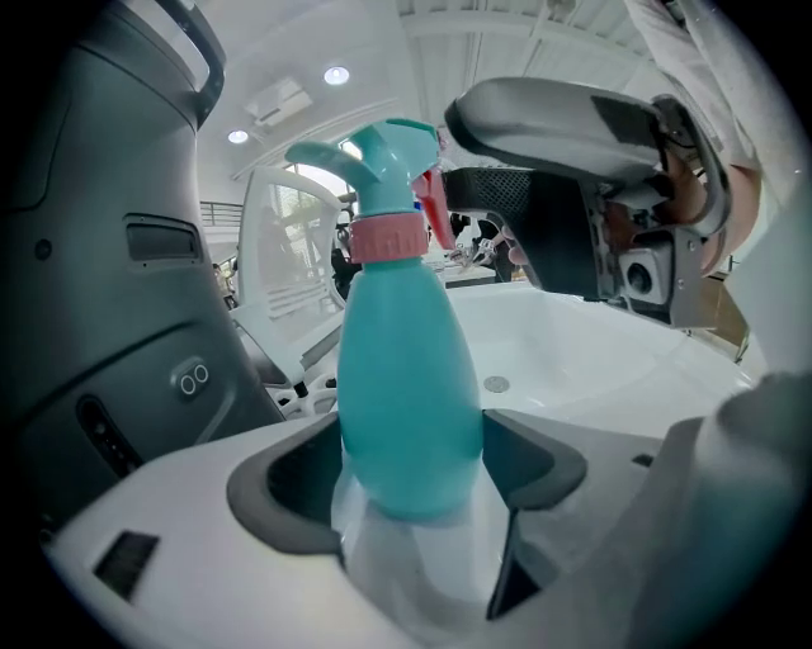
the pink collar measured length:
1.4 inches.
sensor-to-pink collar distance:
3.0 inches.
